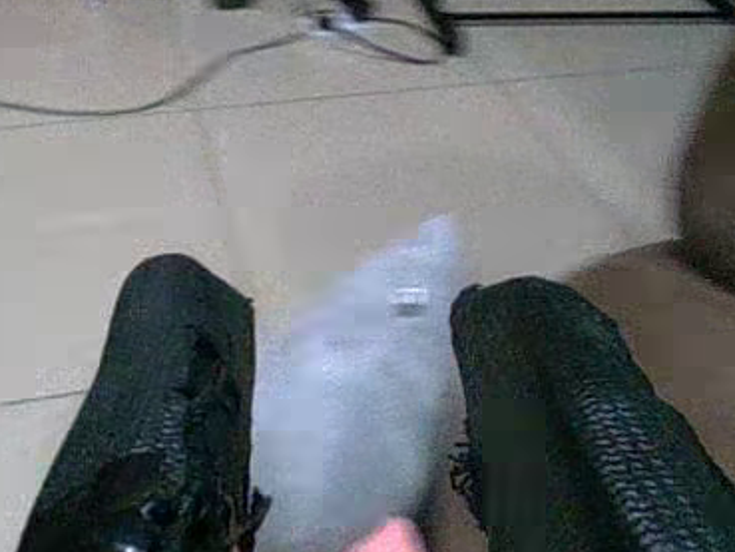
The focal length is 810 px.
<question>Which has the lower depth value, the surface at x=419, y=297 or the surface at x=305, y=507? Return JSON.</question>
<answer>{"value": "surface at x=305, y=507"}</answer>
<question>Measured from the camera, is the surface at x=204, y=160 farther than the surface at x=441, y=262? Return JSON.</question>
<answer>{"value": true}</answer>
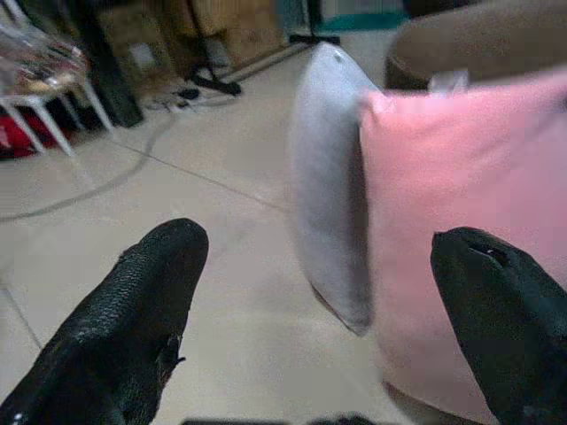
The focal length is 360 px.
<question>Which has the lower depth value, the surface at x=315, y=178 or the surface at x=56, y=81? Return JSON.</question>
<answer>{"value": "surface at x=315, y=178"}</answer>
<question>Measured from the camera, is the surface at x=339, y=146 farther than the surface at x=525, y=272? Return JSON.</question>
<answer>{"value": true}</answer>
